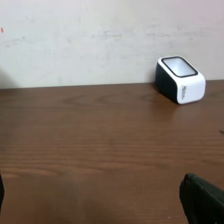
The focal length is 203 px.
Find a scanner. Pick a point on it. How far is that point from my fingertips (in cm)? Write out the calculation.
Where the fingertips would meet: at (88, 183), depth ≈ 9.5 cm
Scanner: at (180, 79), depth ≈ 47.2 cm
Ahead = object depth - fingertip depth = 47.2 - 9.5 = 37.7 cm
Right of the fingertips ≈ 21.3 cm
Down from the fingertips ≈ -11.1 cm
Total distance = √(ahead² + right² + down²) = √(37.7² + 21.3² + (-11.1)²) = 44.7 cm
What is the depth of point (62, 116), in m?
0.46
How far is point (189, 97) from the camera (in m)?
0.49
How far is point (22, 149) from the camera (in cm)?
36.6
